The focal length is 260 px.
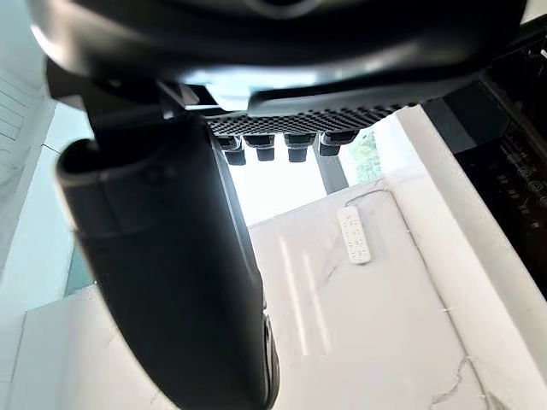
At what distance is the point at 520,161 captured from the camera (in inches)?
15.43

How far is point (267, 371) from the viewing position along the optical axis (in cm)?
8.1

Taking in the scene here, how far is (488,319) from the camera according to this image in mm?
395

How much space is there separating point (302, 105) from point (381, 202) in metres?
0.996

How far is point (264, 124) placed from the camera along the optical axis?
0.087 metres

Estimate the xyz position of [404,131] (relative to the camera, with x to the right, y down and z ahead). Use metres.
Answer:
(0.217, -0.134, 0.446)

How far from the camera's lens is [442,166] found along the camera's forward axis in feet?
1.292

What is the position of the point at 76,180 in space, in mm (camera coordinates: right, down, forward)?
(-37, -5, 47)

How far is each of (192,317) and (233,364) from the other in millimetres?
20

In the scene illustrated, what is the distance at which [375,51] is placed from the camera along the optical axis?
49 millimetres

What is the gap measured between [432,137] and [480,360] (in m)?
0.525

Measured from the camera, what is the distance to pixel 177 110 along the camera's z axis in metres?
0.056

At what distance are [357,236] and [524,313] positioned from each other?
664mm

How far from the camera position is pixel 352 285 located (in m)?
0.911

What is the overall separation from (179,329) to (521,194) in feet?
1.625

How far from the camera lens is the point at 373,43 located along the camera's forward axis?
0.047 metres

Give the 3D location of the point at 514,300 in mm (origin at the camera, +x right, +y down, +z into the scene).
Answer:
(273, 107, 295)

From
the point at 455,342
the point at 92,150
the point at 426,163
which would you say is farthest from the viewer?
the point at 455,342

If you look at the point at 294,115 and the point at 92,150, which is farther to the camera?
the point at 294,115

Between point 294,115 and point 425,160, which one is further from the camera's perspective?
point 425,160

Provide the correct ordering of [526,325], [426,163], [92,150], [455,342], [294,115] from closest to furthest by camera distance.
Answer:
[92,150], [294,115], [526,325], [426,163], [455,342]

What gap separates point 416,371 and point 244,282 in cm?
90.1

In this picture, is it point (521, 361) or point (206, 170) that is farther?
point (521, 361)
